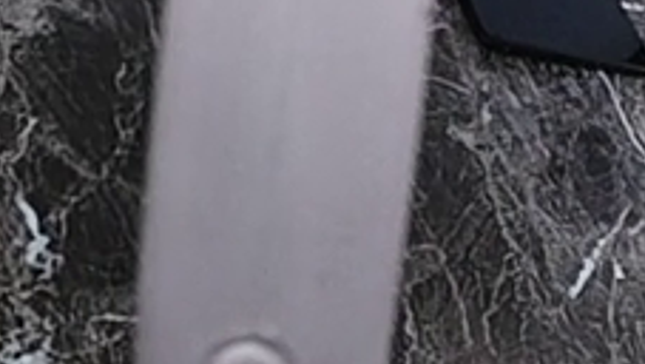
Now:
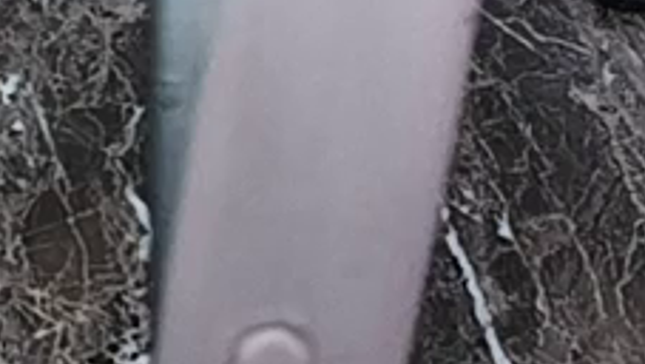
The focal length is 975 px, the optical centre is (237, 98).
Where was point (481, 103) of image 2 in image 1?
hidden
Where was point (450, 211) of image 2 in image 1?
hidden
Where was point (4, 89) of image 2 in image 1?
out of view
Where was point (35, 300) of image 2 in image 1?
out of view
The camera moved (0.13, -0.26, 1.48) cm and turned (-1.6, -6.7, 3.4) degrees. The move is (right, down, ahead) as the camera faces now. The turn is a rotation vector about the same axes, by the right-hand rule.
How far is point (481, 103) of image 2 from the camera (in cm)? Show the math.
In image 1: hidden, so can't triangulate
Depth ≈ 39.2 cm
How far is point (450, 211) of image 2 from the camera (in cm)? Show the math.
In image 1: hidden, so can't triangulate
Depth ≈ 35.2 cm
